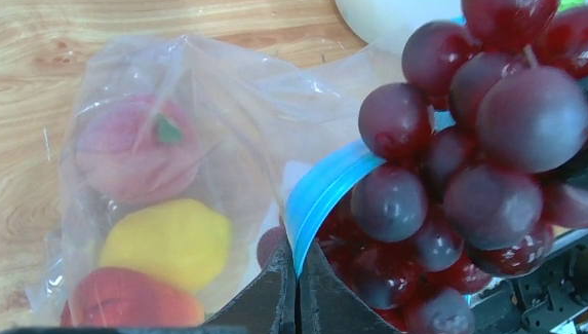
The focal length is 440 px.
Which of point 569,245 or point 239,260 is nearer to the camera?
point 239,260

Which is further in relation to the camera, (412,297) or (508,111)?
(412,297)

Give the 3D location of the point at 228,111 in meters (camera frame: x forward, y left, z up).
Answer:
(0.358, 0.052, 0.044)

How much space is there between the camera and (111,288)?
291mm

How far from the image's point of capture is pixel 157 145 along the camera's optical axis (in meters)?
0.331

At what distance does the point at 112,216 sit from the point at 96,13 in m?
0.150

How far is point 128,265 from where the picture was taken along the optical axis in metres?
0.305

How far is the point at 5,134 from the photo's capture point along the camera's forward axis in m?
0.298

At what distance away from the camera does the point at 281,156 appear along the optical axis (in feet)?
1.186

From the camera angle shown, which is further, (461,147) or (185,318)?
(185,318)

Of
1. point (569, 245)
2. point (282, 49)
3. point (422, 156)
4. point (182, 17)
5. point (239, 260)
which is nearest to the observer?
point (422, 156)

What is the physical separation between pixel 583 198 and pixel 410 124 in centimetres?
4.4

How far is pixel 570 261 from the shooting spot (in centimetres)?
47.4

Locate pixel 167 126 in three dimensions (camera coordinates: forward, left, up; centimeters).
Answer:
(33.6, 9.5, 3.0)

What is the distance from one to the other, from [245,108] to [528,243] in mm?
276

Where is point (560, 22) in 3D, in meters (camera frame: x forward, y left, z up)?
(0.109, -0.065, 0.035)

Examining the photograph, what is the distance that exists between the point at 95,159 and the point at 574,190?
296mm

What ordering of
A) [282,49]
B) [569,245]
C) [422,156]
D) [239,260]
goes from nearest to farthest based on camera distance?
[422,156]
[239,260]
[282,49]
[569,245]

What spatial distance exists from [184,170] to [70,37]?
123 millimetres

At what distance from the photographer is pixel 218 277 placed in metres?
0.329

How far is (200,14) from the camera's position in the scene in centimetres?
36.6

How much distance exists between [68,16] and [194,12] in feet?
0.302

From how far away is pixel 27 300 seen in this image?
286 millimetres
